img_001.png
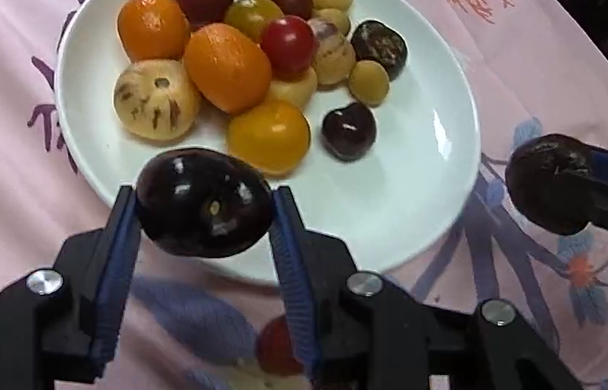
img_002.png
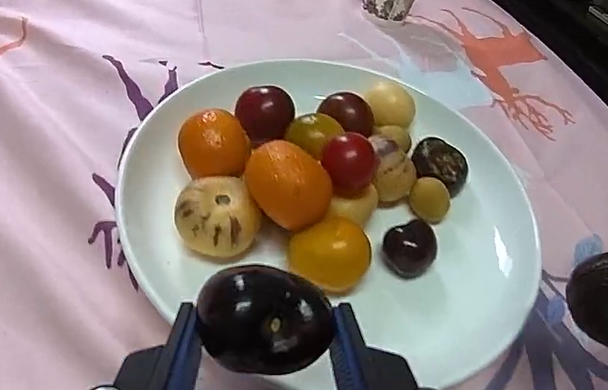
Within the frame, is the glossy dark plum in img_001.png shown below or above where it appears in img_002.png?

above

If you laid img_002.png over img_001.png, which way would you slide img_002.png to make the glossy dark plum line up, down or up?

up

